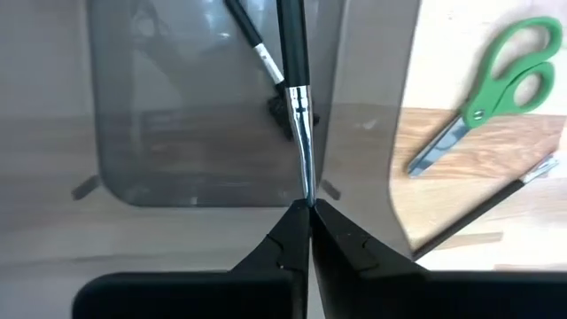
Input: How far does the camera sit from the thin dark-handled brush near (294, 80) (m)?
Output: About 0.089 metres.
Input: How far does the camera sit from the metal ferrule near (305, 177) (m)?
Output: About 0.097 metres.
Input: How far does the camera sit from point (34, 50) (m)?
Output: About 0.127 metres.
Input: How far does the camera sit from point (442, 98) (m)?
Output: About 0.178 metres.
